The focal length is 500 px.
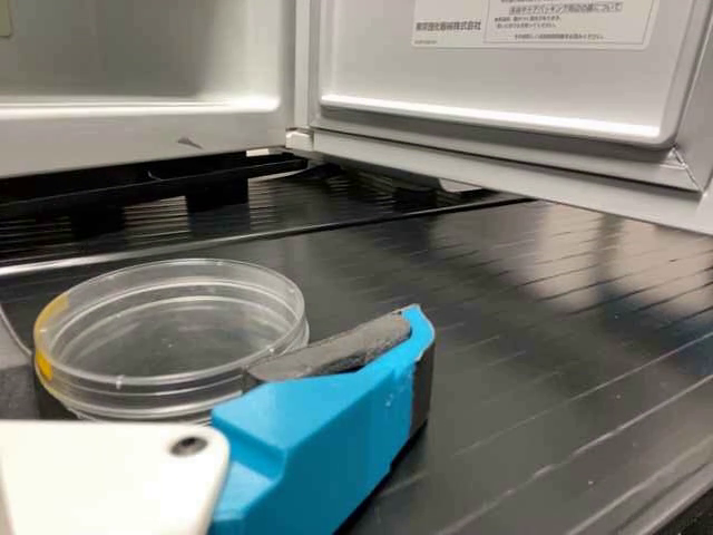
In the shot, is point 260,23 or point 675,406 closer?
point 675,406

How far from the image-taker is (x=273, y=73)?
0.456 meters

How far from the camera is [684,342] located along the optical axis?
22.8 cm

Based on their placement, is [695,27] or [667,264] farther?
[667,264]

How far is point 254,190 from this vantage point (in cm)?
45.0

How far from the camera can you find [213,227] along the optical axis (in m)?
0.348

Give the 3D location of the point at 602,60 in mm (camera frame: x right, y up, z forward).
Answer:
(132, 108, 267)

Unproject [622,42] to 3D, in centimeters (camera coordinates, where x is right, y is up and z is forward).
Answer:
(13.8, 11.3, 25.8)

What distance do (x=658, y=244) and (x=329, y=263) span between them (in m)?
0.239

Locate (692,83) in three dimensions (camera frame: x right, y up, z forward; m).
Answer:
(0.163, 0.087, 0.241)

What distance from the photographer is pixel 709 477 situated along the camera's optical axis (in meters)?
0.154

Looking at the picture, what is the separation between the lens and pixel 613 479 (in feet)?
0.491

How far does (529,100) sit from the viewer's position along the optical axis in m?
0.302

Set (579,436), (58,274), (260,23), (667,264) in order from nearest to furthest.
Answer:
(579,436)
(58,274)
(667,264)
(260,23)

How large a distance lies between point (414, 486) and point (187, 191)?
0.295 m

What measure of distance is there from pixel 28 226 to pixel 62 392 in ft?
0.725

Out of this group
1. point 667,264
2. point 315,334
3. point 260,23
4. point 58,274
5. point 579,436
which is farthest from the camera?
point 260,23

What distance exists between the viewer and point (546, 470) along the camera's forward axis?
0.151 m

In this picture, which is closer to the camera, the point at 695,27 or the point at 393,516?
the point at 393,516

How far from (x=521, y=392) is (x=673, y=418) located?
0.052 metres

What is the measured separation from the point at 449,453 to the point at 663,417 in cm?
8.3

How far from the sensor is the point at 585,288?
0.917 feet

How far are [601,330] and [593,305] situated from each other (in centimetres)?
2.7
